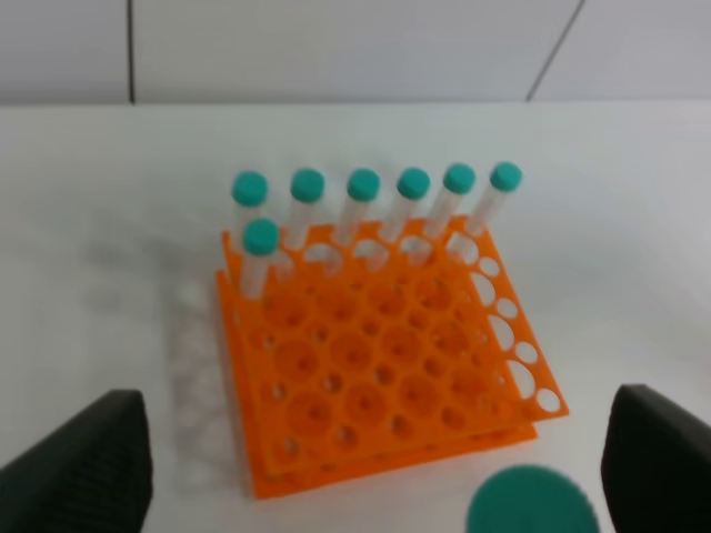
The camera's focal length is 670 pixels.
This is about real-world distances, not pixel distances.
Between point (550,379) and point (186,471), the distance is 25 centimetres.
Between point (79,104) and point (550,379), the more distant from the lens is point (79,104).
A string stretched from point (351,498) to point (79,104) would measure 39 centimetres.
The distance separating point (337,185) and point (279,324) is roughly 19 centimetres.
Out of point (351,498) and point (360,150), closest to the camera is point (351,498).
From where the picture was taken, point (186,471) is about 42 centimetres away.
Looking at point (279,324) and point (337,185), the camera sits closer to point (279,324).
